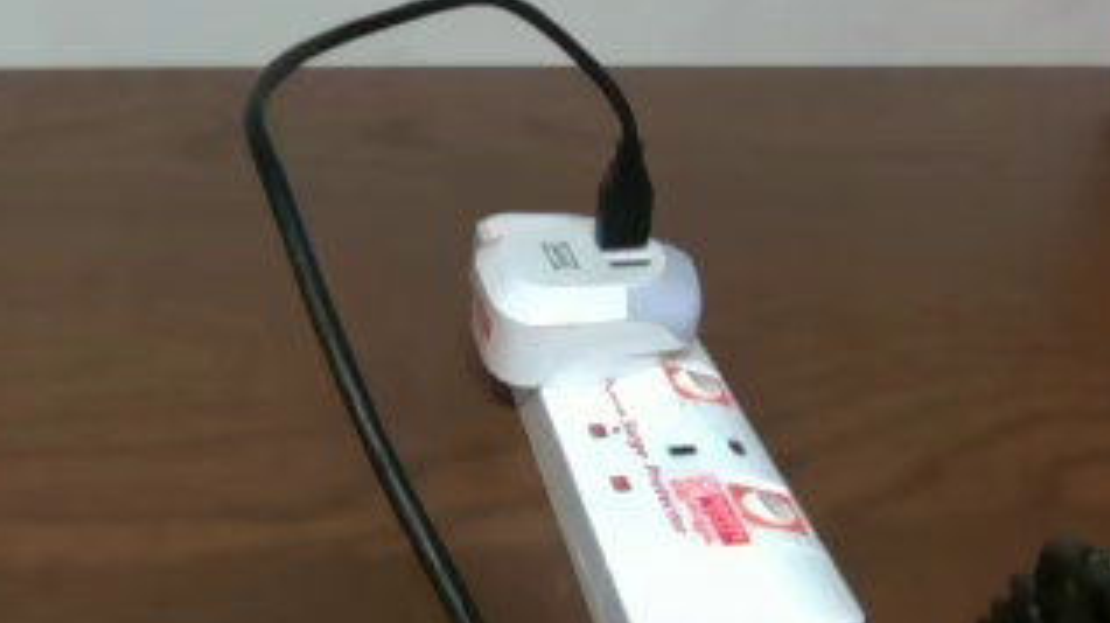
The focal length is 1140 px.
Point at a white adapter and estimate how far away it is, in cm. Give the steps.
Position in the image: (558, 288)
Edge pixels: (474, 301), (698, 301)
Size in pixels = 698 - 474 = 224 px
True size ≈ 6.9 cm
Depth = focal length * true size / size in pixels = 1140 * 6.9 / 224 = 35.1 cm
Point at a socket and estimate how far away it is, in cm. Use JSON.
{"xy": [688, 512], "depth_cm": 30.4}
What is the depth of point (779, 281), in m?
0.459
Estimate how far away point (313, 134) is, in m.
0.545
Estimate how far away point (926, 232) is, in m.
0.500
